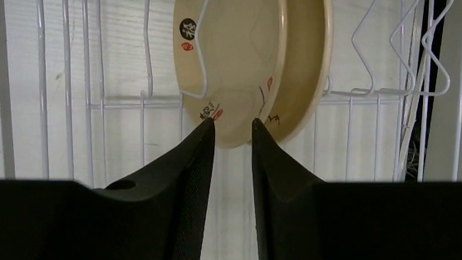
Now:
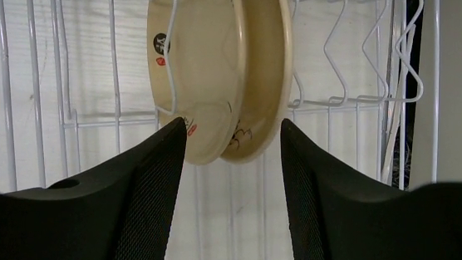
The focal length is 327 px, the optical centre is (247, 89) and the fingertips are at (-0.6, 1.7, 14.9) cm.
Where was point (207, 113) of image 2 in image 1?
[234, 98]
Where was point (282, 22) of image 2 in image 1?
[324, 7]
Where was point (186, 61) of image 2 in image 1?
[213, 46]
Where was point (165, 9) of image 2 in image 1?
out of view
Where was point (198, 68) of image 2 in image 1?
[227, 53]
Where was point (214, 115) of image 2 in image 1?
[242, 100]
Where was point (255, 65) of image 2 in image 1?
[289, 51]
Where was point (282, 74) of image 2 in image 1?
[321, 60]
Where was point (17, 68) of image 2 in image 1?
[47, 48]
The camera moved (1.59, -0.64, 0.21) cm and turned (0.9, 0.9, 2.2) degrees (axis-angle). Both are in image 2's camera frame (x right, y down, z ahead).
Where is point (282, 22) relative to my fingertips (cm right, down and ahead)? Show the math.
Same point in image 1: (324, 7)
Lens distortion: small
Without the rotation = (324, 7) rotated by (-0.9, -0.9, -2.2) degrees = (315, 10)
Parallax in x = 315 − 282 = 33 px
Pixels from centre = 315 − 247 = 68 px
Depth = (focal length × move right − pixels from centre × move ahead) / parallax = (327 × 1.59 − 68 × 0.21) / 33 = (519.93 − 14.28) / 33 = 505.65 / 33 = 15.3 cm
Right of the camera = (x − centre x) × depth / focal length = (282 − 247) × 15.3 / 327 = 1.6 cm
Down from the camera = (y − centre y) × depth / focal length = (22 − 89) × 15.3 / 327 = -3.1 cm
Offset = (right, down, depth) − fingertips = (1.6, -3.1, 15.3) − (-0.6, 1.7, 14.9) = (2.2, -4.8, 0.4) cm
Between the fingers? no
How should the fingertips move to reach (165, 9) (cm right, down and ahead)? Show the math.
Same point in image 1: out of view, so can't triangulate
Depth by eye ≈ 24.8 cm
Right of the camera = (x − centre x) × depth / focal length = (165 − 247) × 24.8 / 327 = -6.2 cm
Down from the camera = (y − centre y) × depth / focal length = (9 − 89) × 24.8 / 327 = -6.1 cm
Offset = (right, down, depth) − fingertips = (-6.2, -6.1, 24.8) − (-0.6, 1.7, 14.9) = (-5.6, -7.8, 9.9) cm
Between the fingers? no
